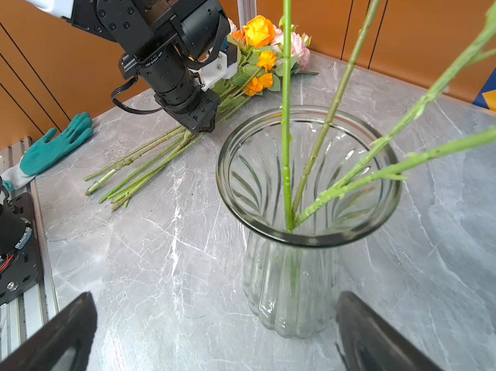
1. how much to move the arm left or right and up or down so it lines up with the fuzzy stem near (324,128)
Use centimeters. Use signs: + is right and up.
[+7.0, +3.7]
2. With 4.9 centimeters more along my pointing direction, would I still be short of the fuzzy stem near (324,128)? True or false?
true
